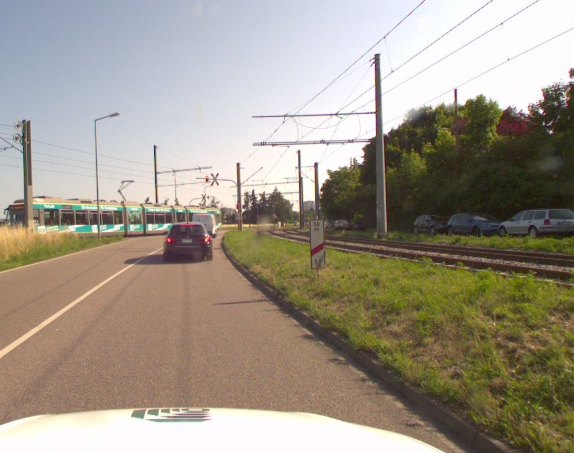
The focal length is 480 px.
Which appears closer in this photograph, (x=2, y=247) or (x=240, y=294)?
(x=240, y=294)

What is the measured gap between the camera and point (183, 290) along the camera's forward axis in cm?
1026

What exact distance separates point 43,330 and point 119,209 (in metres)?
37.9

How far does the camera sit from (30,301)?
8312 mm

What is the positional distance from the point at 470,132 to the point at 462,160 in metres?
2.09

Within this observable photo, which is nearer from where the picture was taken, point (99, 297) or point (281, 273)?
point (99, 297)

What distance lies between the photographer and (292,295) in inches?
345

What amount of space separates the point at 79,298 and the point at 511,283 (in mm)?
6981

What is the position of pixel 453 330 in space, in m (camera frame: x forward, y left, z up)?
(5.42, -1.56, -1.04)

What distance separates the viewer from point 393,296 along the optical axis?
22.8 feet

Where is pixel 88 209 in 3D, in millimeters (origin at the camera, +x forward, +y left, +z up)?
(37532, 16619, 1413)

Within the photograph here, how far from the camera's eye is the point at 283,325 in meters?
7.07

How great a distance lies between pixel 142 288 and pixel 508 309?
7.28 m

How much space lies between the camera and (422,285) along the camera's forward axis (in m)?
7.32

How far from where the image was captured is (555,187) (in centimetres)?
3297

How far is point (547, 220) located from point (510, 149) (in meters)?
12.8

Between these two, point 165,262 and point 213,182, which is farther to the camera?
point 213,182

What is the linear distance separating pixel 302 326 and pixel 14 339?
3.92m

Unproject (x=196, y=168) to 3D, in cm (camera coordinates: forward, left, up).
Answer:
(5509, 1088, 669)

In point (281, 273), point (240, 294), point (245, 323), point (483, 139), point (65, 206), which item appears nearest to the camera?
point (245, 323)

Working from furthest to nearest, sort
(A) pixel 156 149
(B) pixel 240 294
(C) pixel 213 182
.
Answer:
(A) pixel 156 149, (C) pixel 213 182, (B) pixel 240 294

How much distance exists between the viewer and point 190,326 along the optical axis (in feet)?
22.2

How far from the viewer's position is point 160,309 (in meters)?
8.00
